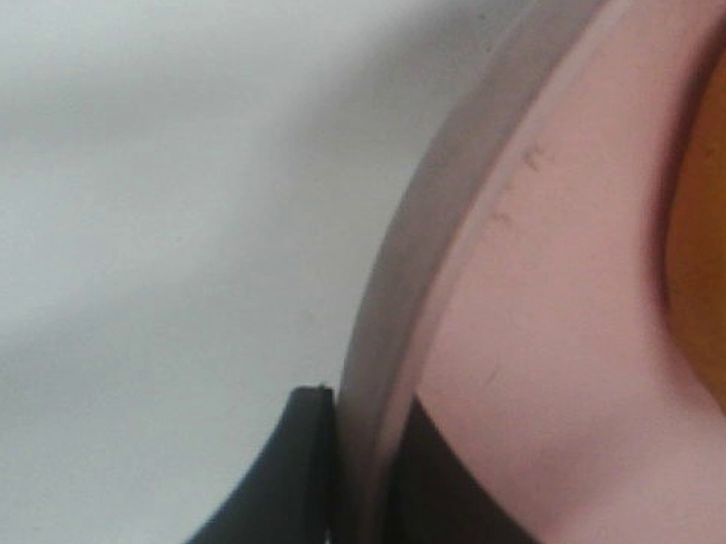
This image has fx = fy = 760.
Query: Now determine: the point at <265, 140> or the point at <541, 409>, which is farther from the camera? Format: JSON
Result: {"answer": "point at <265, 140>"}
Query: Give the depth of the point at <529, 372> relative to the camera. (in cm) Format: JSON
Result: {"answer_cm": 12.6}
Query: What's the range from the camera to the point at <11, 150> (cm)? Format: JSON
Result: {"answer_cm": 16.3}
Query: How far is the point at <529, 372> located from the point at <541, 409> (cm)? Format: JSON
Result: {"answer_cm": 0.8}
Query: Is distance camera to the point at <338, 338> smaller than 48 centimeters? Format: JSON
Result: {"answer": true}
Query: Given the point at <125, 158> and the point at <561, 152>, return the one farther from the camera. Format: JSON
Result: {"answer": "point at <125, 158>"}
